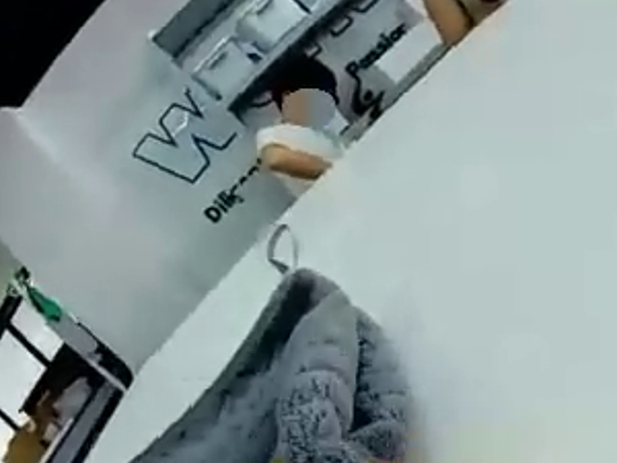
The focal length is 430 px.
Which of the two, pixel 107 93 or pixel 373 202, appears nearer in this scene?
pixel 373 202

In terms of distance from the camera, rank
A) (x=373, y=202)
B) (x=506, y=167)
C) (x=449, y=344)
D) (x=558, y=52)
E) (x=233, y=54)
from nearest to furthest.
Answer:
(x=449, y=344), (x=506, y=167), (x=558, y=52), (x=373, y=202), (x=233, y=54)

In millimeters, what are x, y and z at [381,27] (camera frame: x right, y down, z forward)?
(532, -1543, 2977)

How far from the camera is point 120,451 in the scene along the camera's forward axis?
581 mm

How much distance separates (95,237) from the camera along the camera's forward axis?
2774mm

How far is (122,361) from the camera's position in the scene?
2.794m

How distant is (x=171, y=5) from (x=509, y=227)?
10.983ft

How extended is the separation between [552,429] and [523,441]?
0.42 inches

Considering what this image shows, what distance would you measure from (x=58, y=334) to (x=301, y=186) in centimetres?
182.4

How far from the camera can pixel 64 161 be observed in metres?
2.731

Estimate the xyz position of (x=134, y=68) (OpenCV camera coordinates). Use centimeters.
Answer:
(-126.8, -119.6, 282.5)

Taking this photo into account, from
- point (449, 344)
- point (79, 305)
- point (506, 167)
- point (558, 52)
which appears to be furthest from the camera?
point (79, 305)

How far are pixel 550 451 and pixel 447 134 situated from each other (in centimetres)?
40.0

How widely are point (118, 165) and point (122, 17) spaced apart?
1160 millimetres

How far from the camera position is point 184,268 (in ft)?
9.579

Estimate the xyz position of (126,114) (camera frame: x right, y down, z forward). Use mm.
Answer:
(-1301, -850, 2829)

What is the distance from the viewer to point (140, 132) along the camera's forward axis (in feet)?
9.393

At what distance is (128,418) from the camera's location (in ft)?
2.371

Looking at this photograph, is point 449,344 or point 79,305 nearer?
point 449,344

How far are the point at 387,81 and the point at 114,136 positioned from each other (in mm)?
1896

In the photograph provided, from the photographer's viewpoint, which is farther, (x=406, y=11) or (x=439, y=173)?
(x=406, y=11)

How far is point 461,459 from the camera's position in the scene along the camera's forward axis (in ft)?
0.422

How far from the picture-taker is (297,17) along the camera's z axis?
218.0cm
